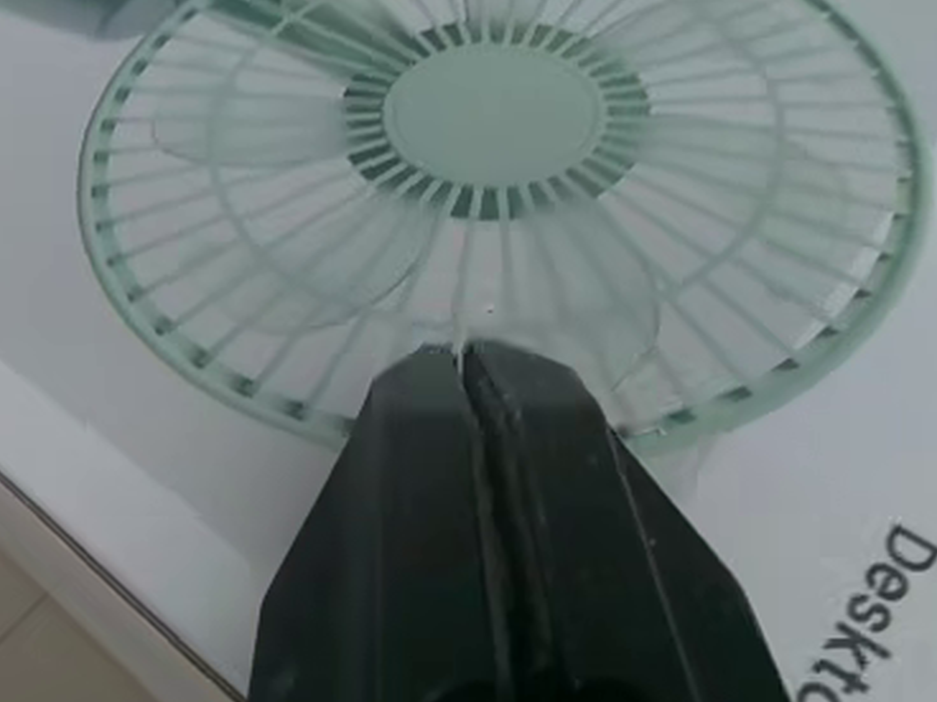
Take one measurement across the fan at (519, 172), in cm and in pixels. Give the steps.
Actual size ≈ 10.8 cm
Edge pixels: (82, 169), (928, 176)
Size in pixels = √((928 − 82)² + (176 − 169)²) = 846 px
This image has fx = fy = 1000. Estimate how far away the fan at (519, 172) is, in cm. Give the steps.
Distance = focal length × actual size / size in pixels = 1000 × 10.8 / 846 = 12.8 cm
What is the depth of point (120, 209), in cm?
12.8
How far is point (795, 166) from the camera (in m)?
0.12
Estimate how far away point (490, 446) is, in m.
0.07
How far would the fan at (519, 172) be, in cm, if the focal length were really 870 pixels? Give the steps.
Distance = focal length × actual size / size in pixels = 870 × 10.8 / 846 = 11.1 cm
